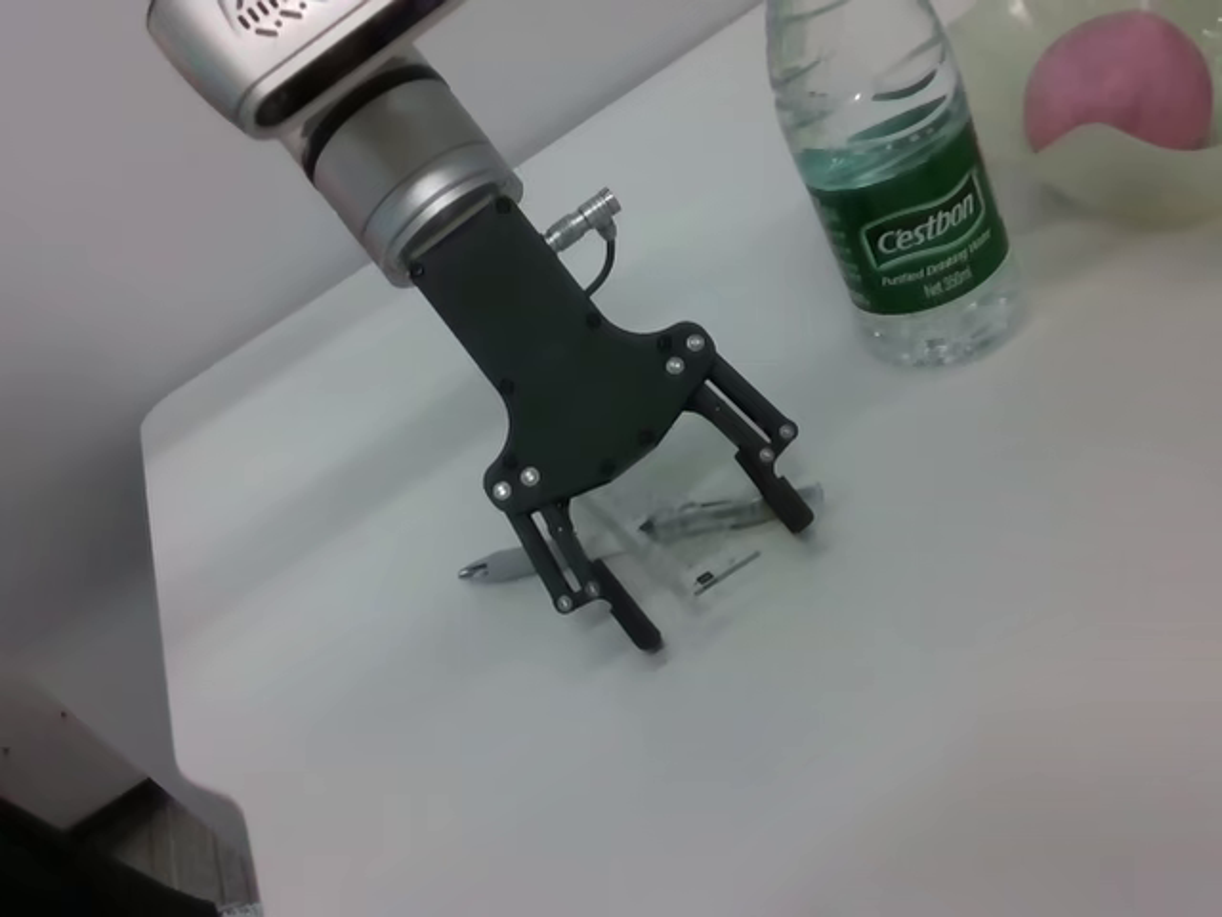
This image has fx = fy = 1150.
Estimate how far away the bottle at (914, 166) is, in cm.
37.2
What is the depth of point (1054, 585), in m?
0.333
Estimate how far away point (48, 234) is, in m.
0.732
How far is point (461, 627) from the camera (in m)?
0.447
